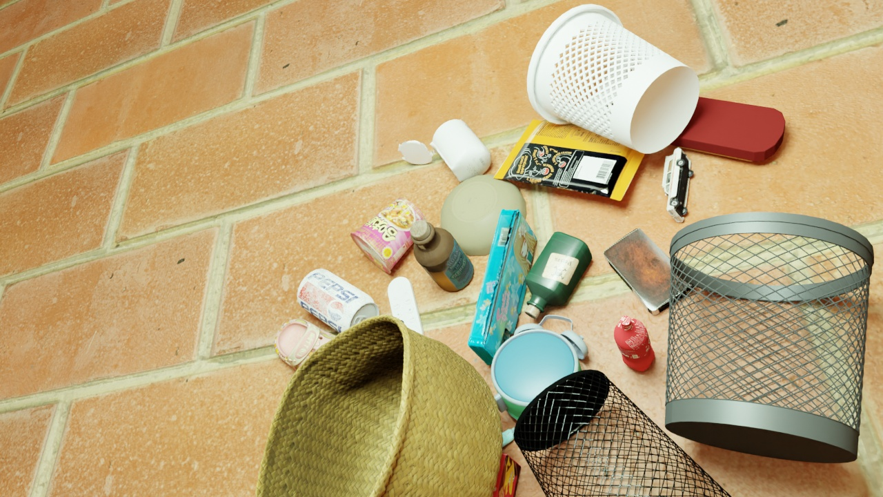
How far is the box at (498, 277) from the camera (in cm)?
95.6
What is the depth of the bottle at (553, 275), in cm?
94.9
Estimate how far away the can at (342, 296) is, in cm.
107.3
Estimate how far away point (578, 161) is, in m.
1.033
